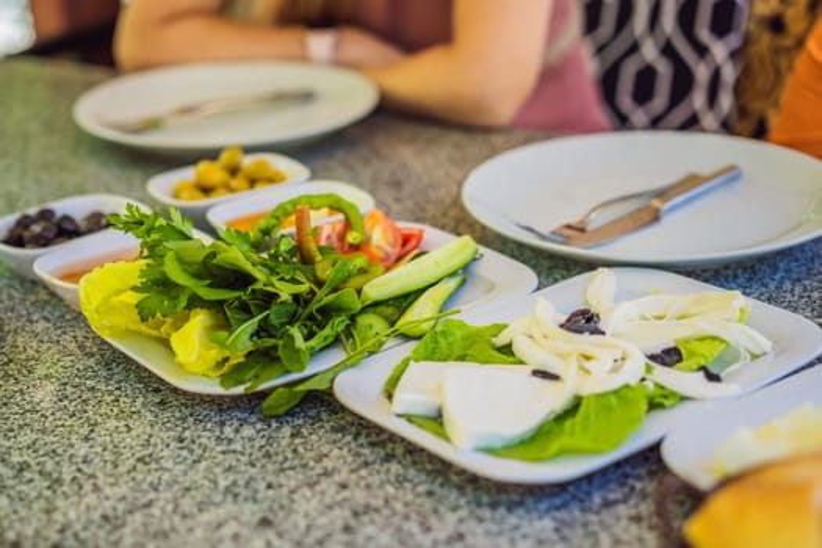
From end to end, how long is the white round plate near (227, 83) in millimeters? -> About 246 mm.
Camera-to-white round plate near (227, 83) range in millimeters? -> Approximately 1465 mm.
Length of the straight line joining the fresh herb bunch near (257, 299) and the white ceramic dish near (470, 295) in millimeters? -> Somewhere around 143 mm.
